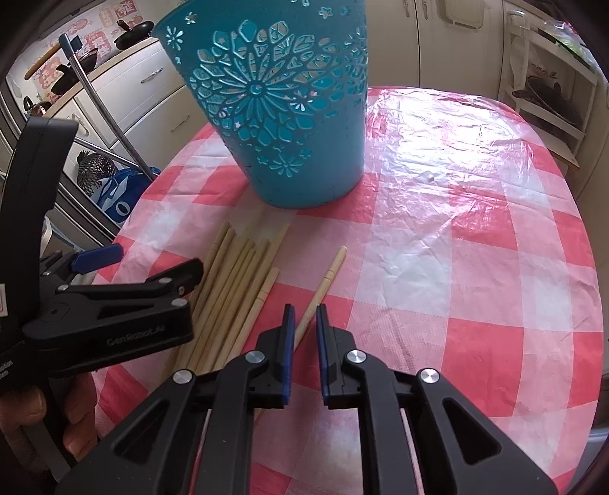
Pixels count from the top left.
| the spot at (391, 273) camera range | 0.134 m |
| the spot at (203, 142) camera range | 0.272 m |
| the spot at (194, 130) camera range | 1.074 m |
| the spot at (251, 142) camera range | 0.124 m |
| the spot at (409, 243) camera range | 0.141 m |
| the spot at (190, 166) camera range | 0.247 m |
